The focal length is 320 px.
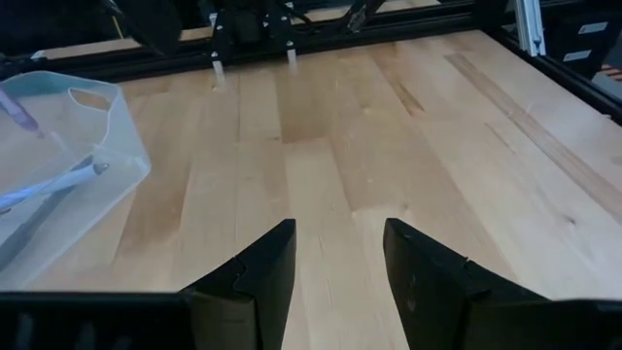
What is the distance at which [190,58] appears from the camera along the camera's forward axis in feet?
1.481

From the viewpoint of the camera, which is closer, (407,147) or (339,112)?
(407,147)

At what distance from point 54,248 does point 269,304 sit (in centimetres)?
26.5

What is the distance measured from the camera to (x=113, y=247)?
249mm

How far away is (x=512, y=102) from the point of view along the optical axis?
34.3 cm

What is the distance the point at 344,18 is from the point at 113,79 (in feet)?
1.141

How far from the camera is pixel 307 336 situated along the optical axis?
0.625 ft

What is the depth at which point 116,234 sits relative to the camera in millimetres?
257

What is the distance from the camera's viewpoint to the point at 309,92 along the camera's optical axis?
1.278 ft

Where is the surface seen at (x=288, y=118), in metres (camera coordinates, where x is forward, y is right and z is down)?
(0.356, -0.029, -0.068)

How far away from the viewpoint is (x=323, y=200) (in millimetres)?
266

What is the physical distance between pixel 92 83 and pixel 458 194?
1.092 feet

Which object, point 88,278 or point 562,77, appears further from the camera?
point 562,77

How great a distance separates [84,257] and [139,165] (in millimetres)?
91

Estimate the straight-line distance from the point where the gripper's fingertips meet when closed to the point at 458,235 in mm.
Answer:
157

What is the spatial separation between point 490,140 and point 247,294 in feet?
1.017

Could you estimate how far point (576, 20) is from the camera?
1.583ft

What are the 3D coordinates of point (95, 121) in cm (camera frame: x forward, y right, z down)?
(31.3, -21.9, -5.8)

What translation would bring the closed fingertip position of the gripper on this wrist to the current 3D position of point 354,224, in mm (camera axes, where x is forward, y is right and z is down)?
(137, 21, 17)

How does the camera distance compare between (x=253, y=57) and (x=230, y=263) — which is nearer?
(x=230, y=263)

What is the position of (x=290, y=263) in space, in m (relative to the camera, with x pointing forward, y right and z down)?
(0.086, -0.007, 0.023)

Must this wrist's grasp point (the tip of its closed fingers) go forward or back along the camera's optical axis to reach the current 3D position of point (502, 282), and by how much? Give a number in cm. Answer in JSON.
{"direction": "back", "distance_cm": 4.7}

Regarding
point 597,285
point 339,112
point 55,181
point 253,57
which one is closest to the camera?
point 597,285

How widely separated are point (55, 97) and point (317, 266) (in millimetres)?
321

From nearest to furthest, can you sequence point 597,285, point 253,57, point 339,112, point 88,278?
1. point 597,285
2. point 88,278
3. point 339,112
4. point 253,57

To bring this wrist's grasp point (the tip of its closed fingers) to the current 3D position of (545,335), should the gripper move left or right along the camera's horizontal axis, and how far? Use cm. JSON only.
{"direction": "right", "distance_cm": 2.1}

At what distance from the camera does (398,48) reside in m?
0.458
